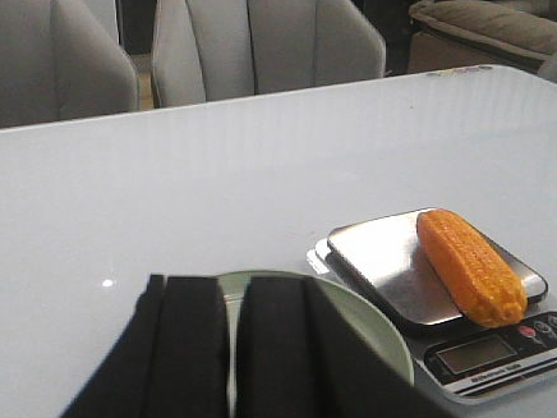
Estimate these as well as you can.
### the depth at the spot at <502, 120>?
0.943 m

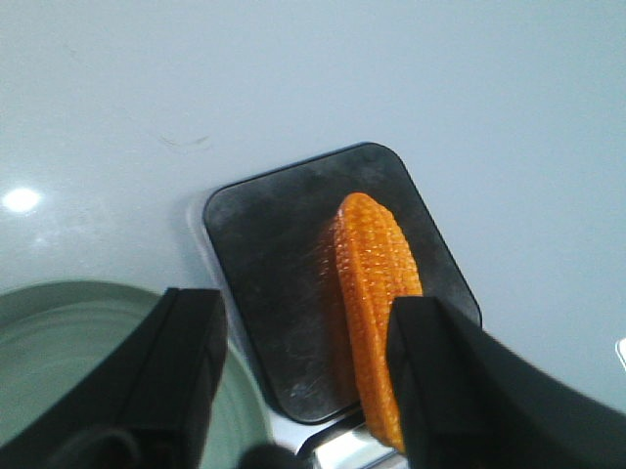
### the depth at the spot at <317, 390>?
0.256 m

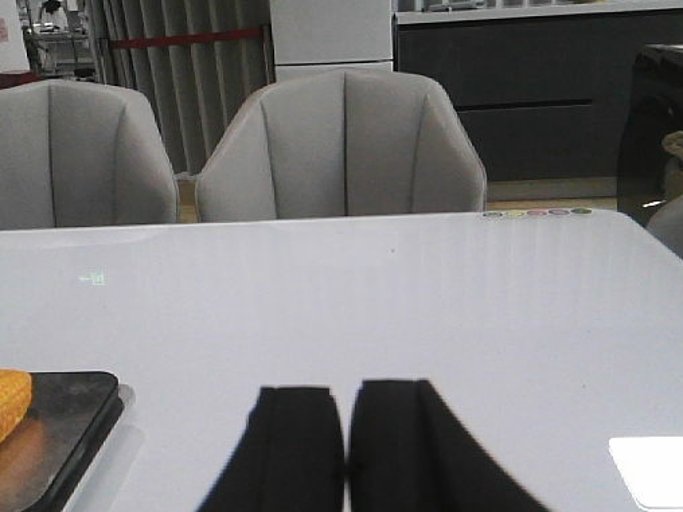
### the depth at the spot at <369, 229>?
0.855 m

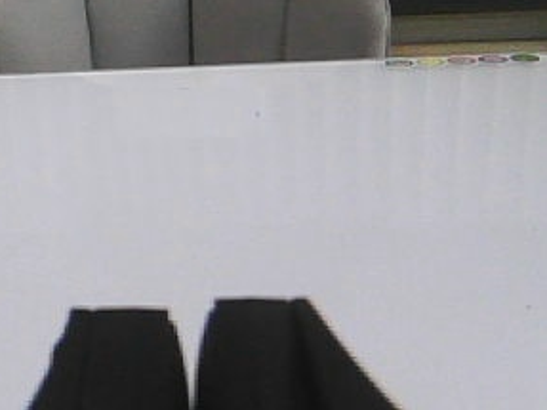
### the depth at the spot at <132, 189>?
0.648 m

